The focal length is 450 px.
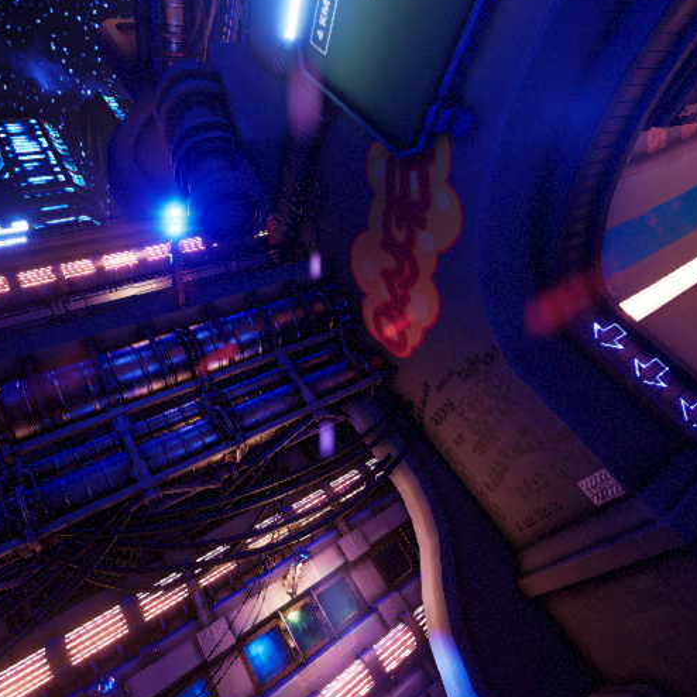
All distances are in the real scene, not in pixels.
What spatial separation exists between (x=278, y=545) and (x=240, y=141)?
12544mm

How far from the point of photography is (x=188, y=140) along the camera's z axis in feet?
47.4

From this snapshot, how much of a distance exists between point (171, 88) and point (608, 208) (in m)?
15.6

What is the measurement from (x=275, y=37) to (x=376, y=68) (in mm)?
8556

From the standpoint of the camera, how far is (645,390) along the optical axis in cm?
1206

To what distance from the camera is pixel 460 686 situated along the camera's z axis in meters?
11.0

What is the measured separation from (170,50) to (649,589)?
41642mm

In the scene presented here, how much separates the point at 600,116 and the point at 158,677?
1779cm

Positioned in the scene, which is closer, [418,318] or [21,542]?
[21,542]

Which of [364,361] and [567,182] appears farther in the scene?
[364,361]

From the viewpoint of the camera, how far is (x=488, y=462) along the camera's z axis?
1338cm

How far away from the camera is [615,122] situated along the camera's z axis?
11765mm

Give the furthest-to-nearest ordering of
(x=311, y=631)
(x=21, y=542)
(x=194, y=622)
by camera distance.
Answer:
(x=311, y=631) → (x=194, y=622) → (x=21, y=542)

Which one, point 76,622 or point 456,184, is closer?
point 456,184

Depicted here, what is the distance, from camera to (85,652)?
37.4ft

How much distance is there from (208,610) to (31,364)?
8511mm

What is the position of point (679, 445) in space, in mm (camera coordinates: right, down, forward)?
(7986, 2332, 11551)

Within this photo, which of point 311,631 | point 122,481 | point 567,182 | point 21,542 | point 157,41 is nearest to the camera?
point 21,542

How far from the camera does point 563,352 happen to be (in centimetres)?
1256

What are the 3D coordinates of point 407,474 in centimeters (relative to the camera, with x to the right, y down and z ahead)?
(175, 385, 1403)

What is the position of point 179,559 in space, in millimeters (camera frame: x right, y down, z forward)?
(-5157, 6407, 13556)

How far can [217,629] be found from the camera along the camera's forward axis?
12786mm

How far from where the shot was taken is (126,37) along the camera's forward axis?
41.0 metres
